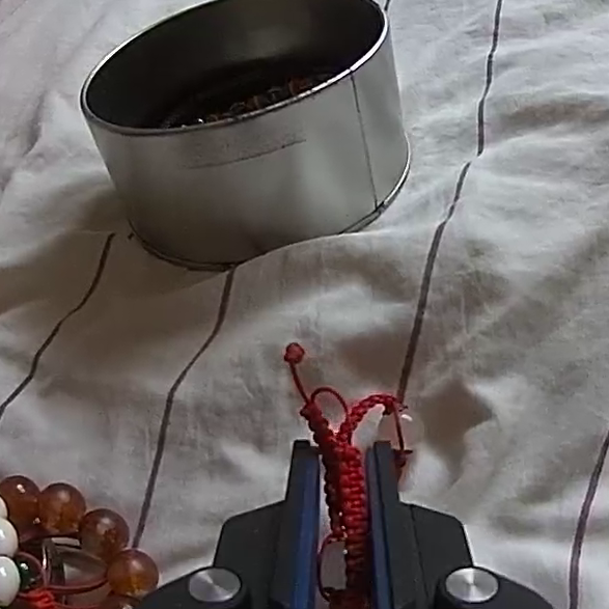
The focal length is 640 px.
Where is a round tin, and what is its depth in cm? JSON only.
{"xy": [252, 163], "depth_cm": 15.5}
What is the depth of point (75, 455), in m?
0.150
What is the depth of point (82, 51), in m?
0.256
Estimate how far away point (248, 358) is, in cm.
15.1
